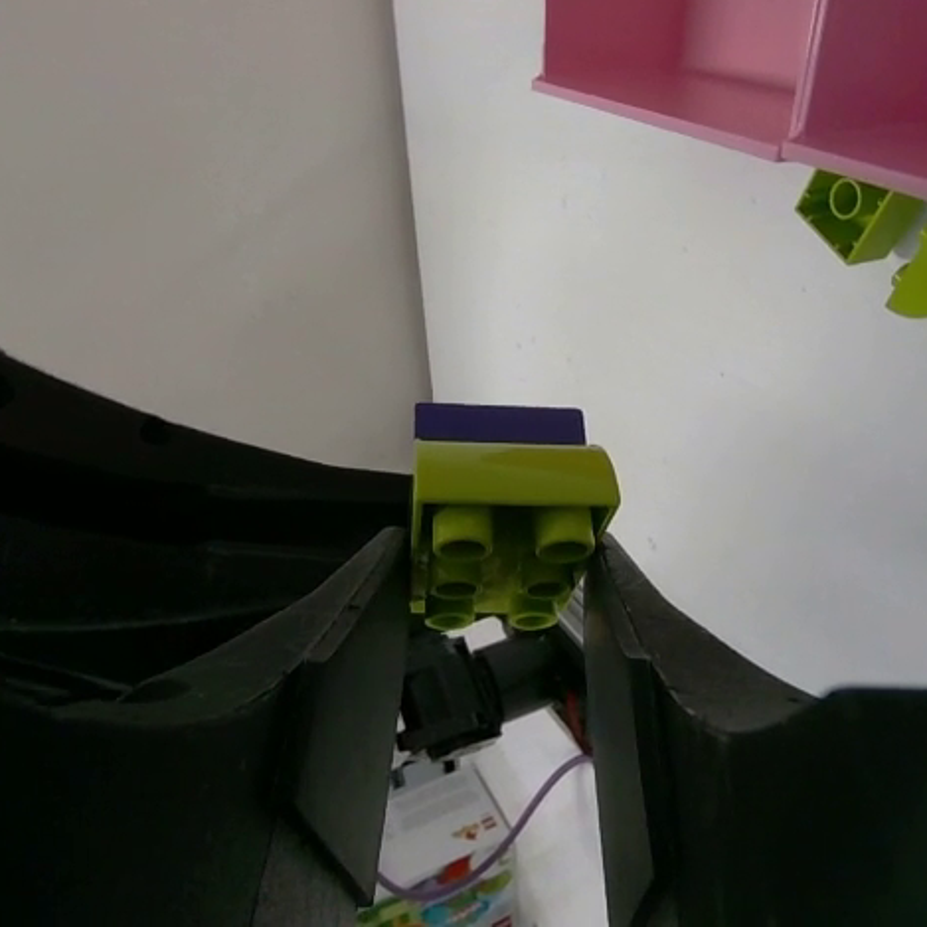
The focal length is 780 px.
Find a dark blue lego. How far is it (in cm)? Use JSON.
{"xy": [501, 423], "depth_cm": 14.1}
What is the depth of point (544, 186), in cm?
48.5
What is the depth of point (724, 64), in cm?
31.9
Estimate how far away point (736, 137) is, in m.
0.222
